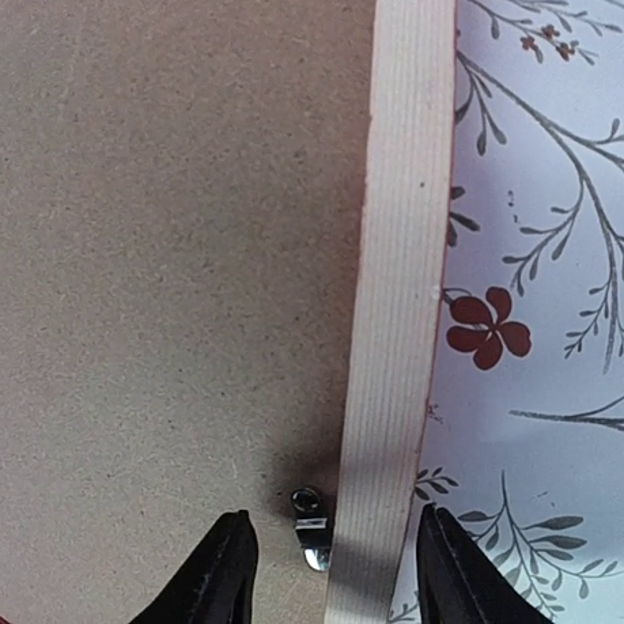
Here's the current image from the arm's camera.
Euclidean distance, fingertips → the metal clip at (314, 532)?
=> 1.5 cm.
